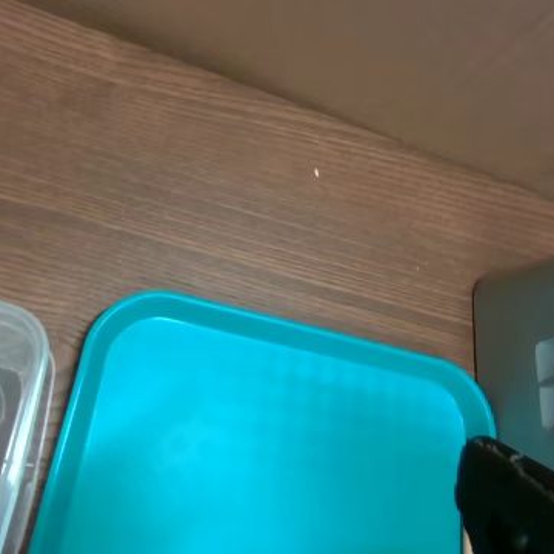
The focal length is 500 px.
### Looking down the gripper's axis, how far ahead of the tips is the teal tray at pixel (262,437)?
Around 17.9 cm

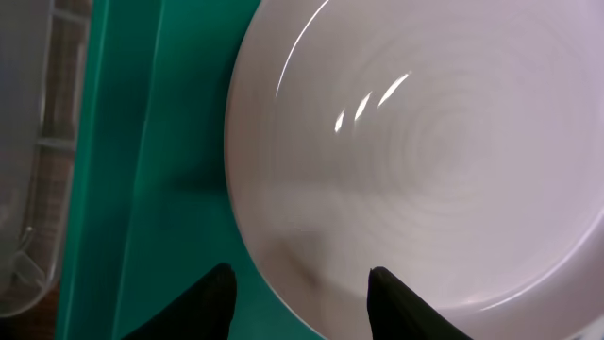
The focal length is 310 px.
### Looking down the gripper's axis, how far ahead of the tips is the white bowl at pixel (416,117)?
Around 5.2 cm

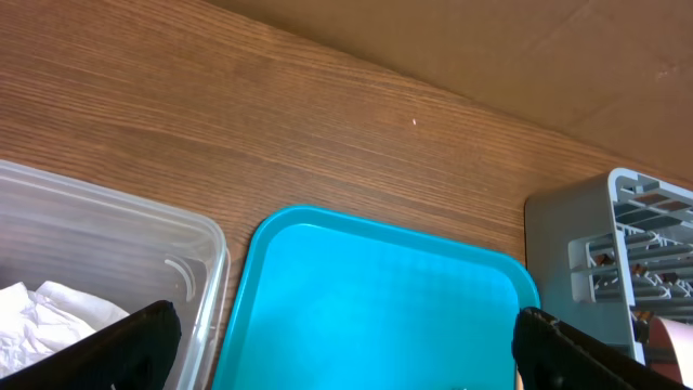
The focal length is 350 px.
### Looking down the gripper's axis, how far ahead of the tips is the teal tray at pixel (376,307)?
Around 18.1 cm

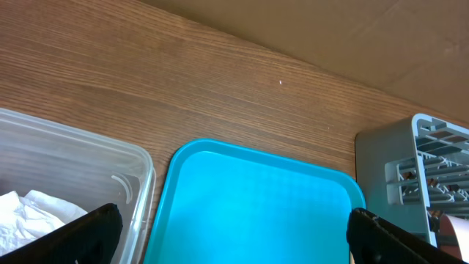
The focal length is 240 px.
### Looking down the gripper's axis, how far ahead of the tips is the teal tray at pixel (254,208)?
Around 18.0 cm

